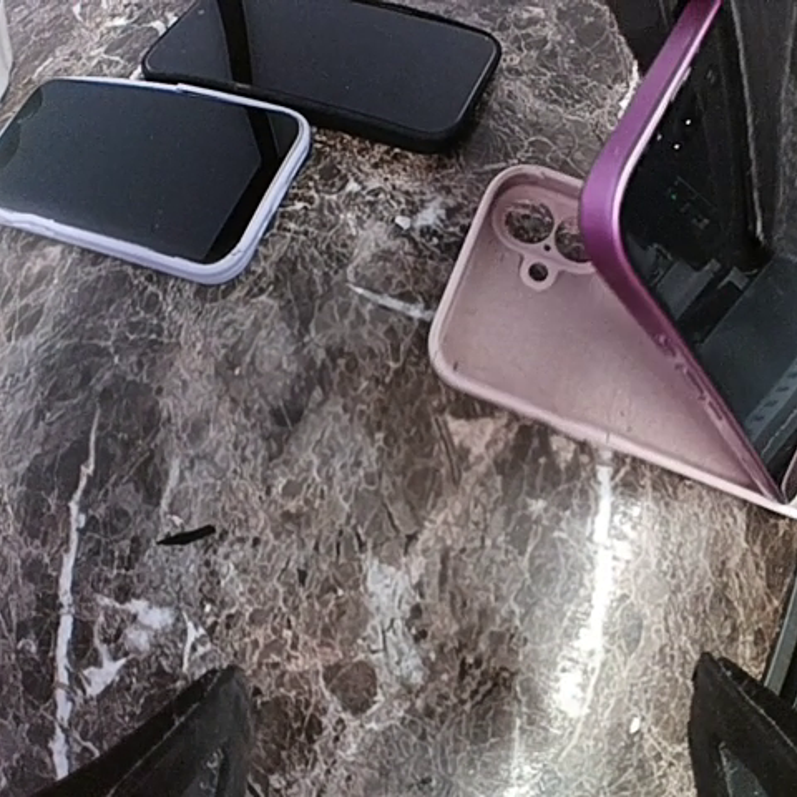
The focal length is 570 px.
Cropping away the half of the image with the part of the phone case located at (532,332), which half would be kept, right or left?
left
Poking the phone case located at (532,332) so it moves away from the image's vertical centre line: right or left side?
left
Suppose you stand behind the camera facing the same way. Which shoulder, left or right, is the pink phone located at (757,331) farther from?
left
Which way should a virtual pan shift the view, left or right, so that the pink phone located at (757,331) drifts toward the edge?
left
